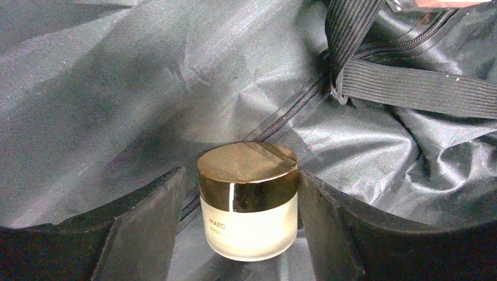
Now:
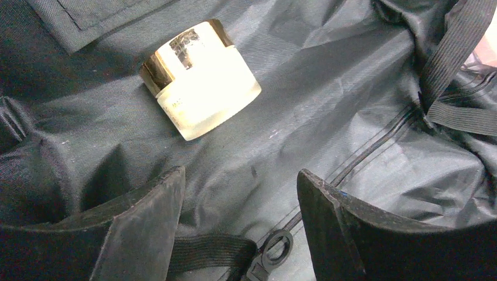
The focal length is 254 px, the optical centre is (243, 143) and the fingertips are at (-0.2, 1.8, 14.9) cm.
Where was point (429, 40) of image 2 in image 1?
out of view
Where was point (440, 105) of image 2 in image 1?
[361, 66]
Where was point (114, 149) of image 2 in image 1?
out of view
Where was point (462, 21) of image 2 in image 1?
out of view
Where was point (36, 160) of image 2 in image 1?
out of view
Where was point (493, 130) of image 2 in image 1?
[432, 103]
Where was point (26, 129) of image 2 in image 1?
out of view
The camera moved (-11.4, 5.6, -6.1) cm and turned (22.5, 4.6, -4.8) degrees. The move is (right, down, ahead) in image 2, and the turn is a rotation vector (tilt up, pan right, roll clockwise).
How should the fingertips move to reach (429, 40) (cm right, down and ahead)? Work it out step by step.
In image 1: out of view, so can't triangulate
Depth ≈ 20.5 cm
Right of the camera ≈ 15.3 cm
Down from the camera ≈ -8.4 cm
Offset = (right, down, depth) - fingertips = (15.3, -8.4, 20.5) - (-0.2, 1.8, 14.9) = (15.5, -10.2, 5.6) cm
Between the fingers? no
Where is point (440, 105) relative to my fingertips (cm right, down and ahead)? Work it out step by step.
In image 1: (361, 66)
Lens distortion: small
Corrected for the turn = (361, 66) rotated by (-22.5, -4.6, 4.8) degrees = (335, 177)
Disparity in x = 335 - 440 = -105 px
Pixels from centre = 335 - 243 = 92 px
Depth = (focal length · move right - pixels from centre · move ahead) / disparity = (254 · (-11.4) - 92 · (-6.1)) / (-105) = (-2895.6 - (-561.2)) / (-105) = -2334.4 / (-105) = 22.2 cm
Right of the camera ≈ 17.4 cm
Down from the camera ≈ -3.3 cm
Offset = (right, down, depth) - fingertips = (17.4, -3.3, 22.2) - (-0.2, 1.8, 14.9) = (17.6, -5.1, 7.3) cm
Between the fingers? no
